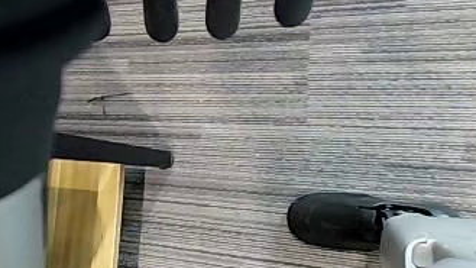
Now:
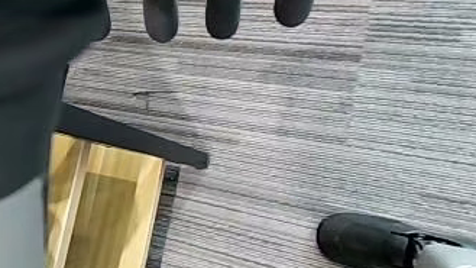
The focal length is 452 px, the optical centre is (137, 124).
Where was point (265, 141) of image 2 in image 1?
[226, 131]
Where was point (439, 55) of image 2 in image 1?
[385, 23]
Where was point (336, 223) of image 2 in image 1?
[305, 205]
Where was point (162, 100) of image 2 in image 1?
[118, 103]
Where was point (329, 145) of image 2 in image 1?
[289, 127]
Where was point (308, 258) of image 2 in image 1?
[283, 244]
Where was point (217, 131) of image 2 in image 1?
[177, 127]
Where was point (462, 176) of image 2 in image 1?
[423, 141]
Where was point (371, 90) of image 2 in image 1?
[323, 67]
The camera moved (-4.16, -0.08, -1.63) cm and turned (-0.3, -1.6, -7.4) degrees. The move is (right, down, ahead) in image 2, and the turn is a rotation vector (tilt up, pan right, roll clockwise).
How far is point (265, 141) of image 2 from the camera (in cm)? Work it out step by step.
Same point in image 1: (226, 131)
Lens distortion: small
Corrected for the turn = (226, 131) rotated by (0.3, 1.6, 7.4) degrees = (238, 141)
Disparity in x = 238 − 265 = -27 px
Pixels from centre = 238 − 137 = 101 px
Depth = (focal length × move right − pixels from centre × move ahead) / disparity = (452 × (-4.16) − 101 × (-1.63)) / (-27) = (-1880.32 − (-164.63)) / (-27) = -1715.69 / (-27) = 63.5 cm
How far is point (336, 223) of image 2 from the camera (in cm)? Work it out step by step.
Same point in image 1: (305, 205)
Lens distortion: small
Corrected for the turn = (305, 205) rotated by (0.3, 1.6, 7.4) degrees = (307, 225)
Disparity in x = 307 − 336 = -29 px
Pixels from centre = 307 − 137 = 170 px
Depth = (focal length × move right − pixels from centre × move ahead) / disparity = (452 × (-4.16) − 170 × (-1.63)) / (-29) = (-1880.32 − (-277.1)) / (-29) = -1603.22 / (-29) = 55.3 cm
